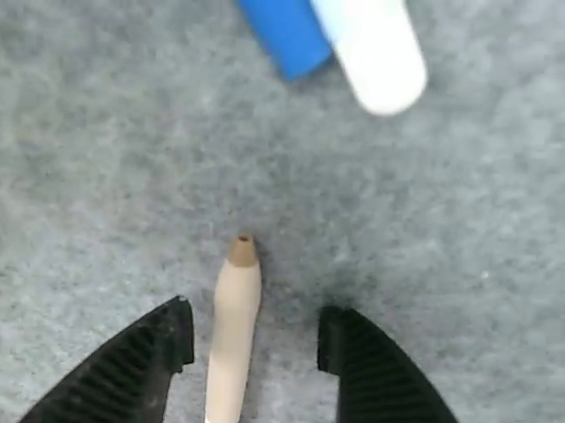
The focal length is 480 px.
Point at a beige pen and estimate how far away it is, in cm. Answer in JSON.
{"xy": [239, 280], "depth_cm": 11.3}
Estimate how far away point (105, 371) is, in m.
0.10
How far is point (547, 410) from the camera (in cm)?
11.5
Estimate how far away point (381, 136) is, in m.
0.09
